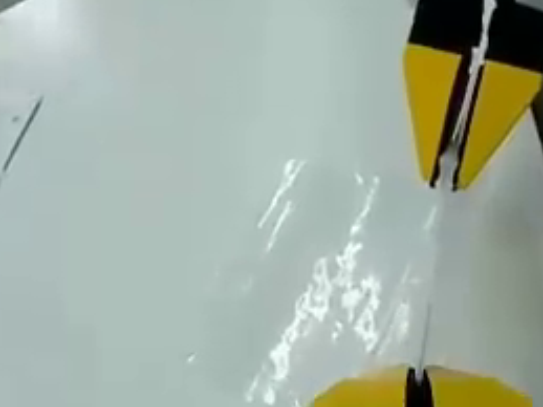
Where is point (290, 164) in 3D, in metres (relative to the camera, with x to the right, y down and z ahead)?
(0.014, -0.029, 0.334)

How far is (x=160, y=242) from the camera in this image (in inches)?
13.25

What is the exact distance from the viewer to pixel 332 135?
0.337 metres

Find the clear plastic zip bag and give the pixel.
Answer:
[340, 282]

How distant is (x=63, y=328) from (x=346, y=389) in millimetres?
305

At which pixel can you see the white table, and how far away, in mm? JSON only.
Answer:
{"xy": [87, 286], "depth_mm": 339}

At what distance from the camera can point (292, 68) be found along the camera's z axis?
0.400m

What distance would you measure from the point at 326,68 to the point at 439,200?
17.4 centimetres

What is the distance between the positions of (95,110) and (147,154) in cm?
13.4

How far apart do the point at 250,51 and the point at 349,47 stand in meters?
0.106

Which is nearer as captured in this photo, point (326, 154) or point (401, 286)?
point (401, 286)

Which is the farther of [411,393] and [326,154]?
[326,154]

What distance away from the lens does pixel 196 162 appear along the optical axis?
37.1cm

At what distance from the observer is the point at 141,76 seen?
482mm

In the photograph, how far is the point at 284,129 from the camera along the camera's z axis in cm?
35.7

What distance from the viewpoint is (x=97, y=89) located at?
505 mm

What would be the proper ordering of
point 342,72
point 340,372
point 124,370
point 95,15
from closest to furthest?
1. point 340,372
2. point 124,370
3. point 342,72
4. point 95,15

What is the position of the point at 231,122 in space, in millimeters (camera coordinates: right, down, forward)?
(-36, -69, 383)

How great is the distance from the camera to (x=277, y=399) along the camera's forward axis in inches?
9.55
